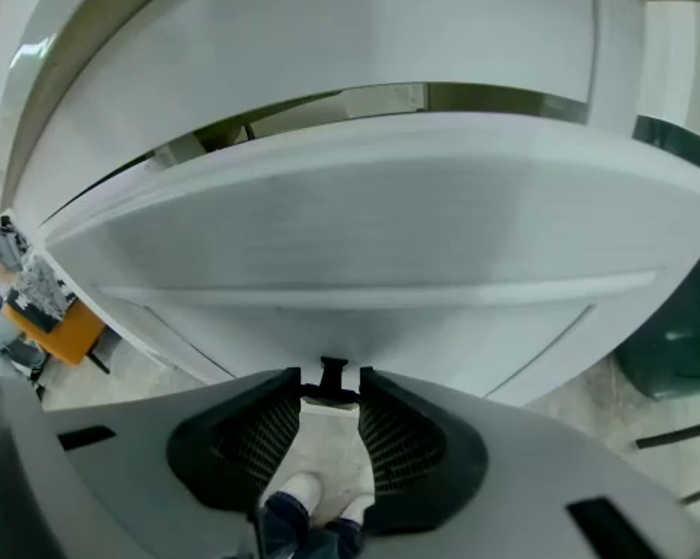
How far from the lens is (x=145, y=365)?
63.4cm

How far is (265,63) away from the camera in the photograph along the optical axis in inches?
2.72

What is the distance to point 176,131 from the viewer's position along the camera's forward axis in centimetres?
9.4

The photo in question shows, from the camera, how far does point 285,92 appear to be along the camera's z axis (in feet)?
0.26

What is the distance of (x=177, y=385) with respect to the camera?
59.8 centimetres

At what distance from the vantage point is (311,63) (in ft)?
0.23

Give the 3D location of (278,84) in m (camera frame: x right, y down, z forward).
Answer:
(-0.033, -0.093, 0.077)

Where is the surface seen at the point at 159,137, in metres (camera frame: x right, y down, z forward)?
(-0.126, -0.093, 0.095)

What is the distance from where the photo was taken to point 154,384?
0.59 m

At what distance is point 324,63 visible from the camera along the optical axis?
0.07 m

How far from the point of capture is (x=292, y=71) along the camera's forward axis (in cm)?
7.3
